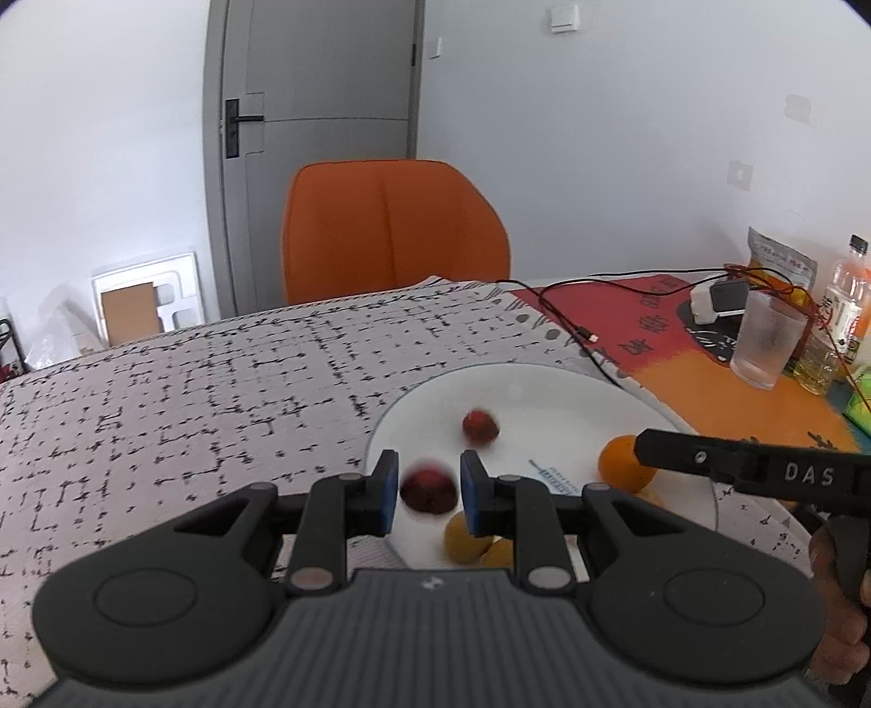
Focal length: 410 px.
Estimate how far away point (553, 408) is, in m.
0.282
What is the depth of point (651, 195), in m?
0.743
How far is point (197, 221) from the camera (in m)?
1.295
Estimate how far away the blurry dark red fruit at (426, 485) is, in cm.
13.4
